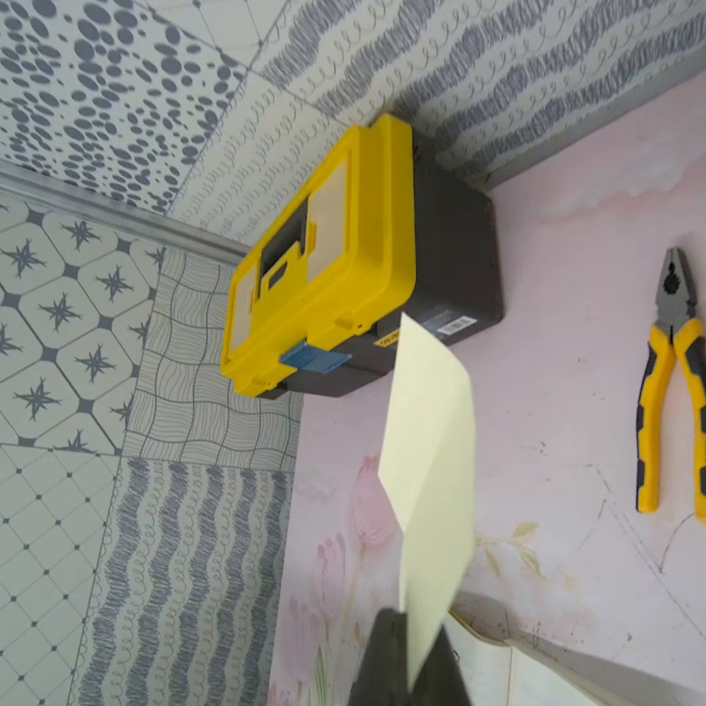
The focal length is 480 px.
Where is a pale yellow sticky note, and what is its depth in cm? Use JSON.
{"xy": [429, 427], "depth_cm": 11.7}
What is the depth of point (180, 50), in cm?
44.4
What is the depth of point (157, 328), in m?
0.76
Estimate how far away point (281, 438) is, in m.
0.86
